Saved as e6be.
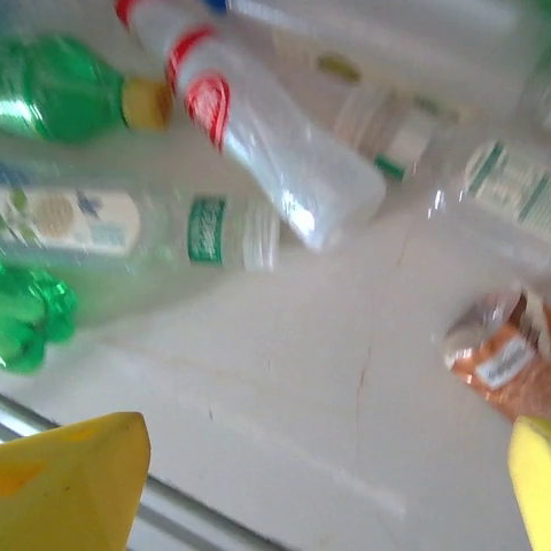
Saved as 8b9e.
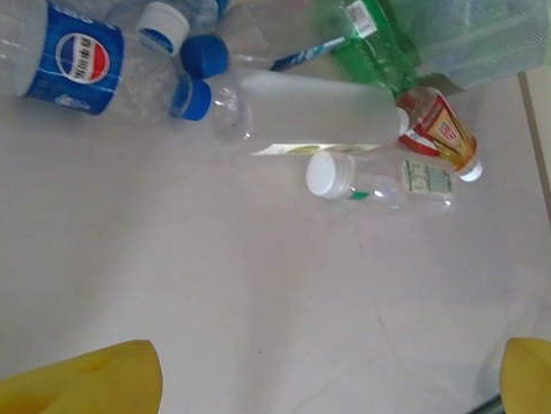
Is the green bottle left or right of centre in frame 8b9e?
right
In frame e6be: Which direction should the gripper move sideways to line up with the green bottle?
left
